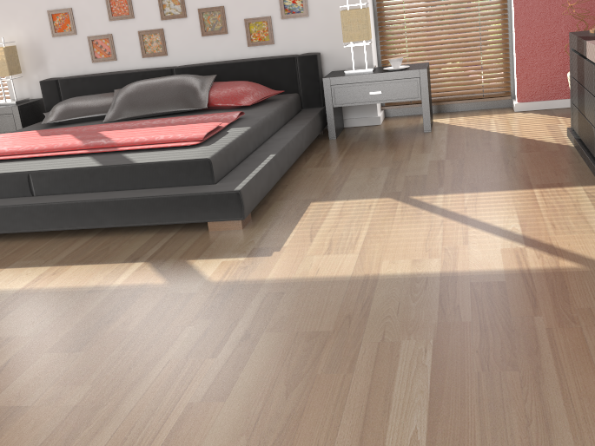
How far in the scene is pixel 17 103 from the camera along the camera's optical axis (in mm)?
5854

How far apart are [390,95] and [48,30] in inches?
107

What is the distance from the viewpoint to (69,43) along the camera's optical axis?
5934 mm

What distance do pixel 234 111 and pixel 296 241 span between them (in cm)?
194

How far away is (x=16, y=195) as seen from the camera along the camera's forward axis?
149 inches

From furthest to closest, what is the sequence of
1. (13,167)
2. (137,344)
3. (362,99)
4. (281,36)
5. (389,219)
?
(281,36) > (362,99) > (13,167) > (389,219) > (137,344)

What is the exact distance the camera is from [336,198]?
380cm

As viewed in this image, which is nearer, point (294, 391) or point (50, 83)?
point (294, 391)

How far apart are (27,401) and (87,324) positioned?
19.7 inches

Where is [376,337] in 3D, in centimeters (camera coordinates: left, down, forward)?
(-23, 33, 225)

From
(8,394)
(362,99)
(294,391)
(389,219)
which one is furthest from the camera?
(362,99)

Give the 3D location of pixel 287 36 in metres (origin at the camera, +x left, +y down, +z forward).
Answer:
(0.07, -1.35, 5.59)

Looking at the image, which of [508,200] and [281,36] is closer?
[508,200]

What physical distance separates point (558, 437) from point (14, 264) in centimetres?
249

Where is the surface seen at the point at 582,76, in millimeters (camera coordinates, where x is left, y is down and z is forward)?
(-1484, -762, 3964)

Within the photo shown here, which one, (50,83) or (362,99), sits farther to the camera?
(50,83)

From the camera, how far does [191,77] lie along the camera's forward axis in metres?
5.17

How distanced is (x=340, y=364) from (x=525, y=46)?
3.94 metres

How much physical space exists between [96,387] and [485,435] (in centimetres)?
108

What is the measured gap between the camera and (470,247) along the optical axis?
114 inches

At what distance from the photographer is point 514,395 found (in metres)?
1.86

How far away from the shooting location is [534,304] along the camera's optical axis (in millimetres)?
2334

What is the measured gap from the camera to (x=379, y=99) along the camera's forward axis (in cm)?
516
